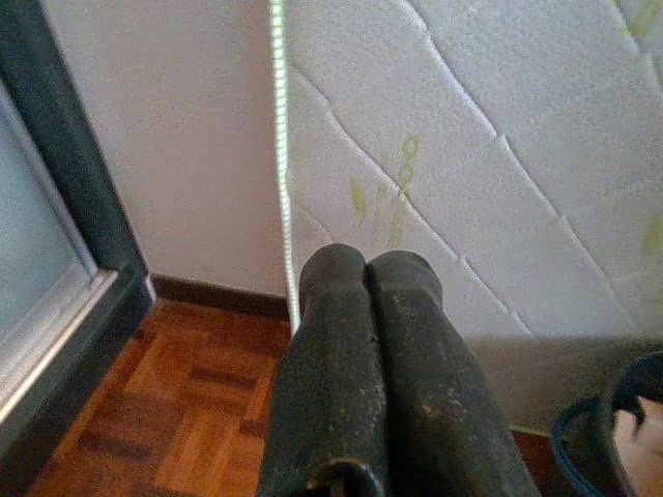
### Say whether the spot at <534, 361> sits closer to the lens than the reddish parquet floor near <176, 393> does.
yes

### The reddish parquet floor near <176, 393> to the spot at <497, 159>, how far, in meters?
0.650 m

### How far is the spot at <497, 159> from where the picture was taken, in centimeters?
37.8 cm

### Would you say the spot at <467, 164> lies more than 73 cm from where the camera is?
no

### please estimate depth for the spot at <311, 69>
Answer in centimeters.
35.5 cm

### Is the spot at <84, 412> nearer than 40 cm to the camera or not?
no

